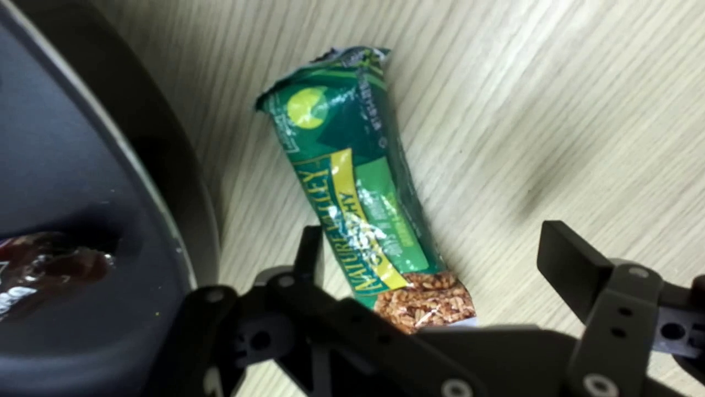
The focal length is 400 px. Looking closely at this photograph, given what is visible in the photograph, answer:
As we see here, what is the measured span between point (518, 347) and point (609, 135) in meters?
0.111

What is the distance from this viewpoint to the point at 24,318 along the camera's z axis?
0.705 ft

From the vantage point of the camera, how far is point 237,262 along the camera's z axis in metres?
0.206

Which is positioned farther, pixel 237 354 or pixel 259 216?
pixel 259 216

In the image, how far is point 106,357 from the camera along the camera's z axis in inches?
8.82

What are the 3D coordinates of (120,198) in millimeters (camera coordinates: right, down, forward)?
(-107, 0, 184)

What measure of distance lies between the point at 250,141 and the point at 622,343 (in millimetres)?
145

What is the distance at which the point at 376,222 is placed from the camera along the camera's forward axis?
0.153m

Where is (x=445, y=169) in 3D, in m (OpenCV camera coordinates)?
(0.039, -0.012, 0.173)

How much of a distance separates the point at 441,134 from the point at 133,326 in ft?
0.624

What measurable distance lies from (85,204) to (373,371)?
171 mm

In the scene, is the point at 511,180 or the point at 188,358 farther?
the point at 511,180

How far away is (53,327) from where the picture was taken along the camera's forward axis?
0.722 ft

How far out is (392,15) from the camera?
0.146 meters

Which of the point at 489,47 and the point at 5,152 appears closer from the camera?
the point at 489,47

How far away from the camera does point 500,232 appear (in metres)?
0.185

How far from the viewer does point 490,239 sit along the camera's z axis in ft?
0.615
